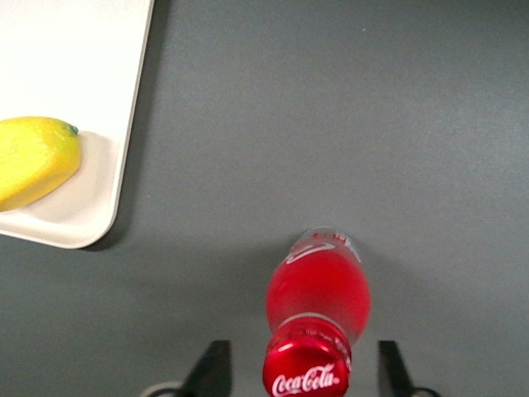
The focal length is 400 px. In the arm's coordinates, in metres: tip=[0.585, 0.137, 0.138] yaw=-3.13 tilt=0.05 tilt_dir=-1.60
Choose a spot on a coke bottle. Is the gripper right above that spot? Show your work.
Coke bottle: pixel (317, 315)
Where the gripper would land: (299, 357)
Gap right in the picture ~ 0.008 m
Gap up in the picture ~ 0.023 m
Picture right, in the arm's axes = (cos(yaw), sin(yaw)) = (cos(-3.13), sin(-3.13)) = (-1.000, -0.012)
Picture up, in the arm's axes = (-sin(yaw), cos(yaw)) = (0.012, -1.000)
Move = gap right * picture right + gap up * picture up = 0.008 * (-1.000, -0.012) + 0.023 * (0.012, -1.000) = (-0.008, -0.023) m
Goal = tip + move = (0.585, 0.137) + (-0.008, -0.023) = (0.577, 0.114) m
Length of the move = sqrt((-0.008)**2 + (-0.023)**2) = 0.024 m
Lined up (within 0.02 m)? 0.024 >= 0.02, so no
